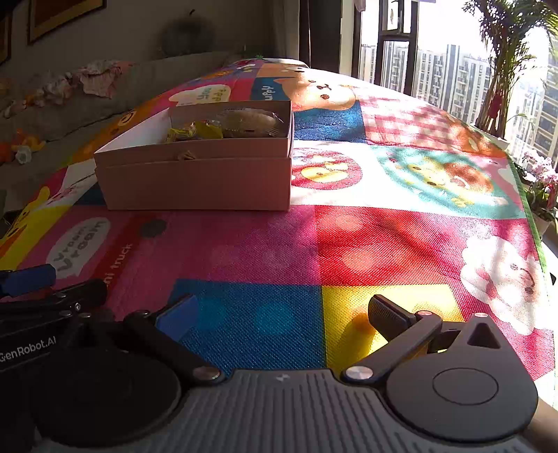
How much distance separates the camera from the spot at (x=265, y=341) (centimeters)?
~13.7 cm
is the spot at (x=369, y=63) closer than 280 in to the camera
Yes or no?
yes
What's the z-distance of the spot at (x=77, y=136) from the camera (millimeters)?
~930 mm
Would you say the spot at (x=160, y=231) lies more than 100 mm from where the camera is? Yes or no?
yes
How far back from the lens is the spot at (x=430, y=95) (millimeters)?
~2196 mm
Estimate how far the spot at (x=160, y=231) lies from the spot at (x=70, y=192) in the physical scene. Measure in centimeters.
~22.0 cm
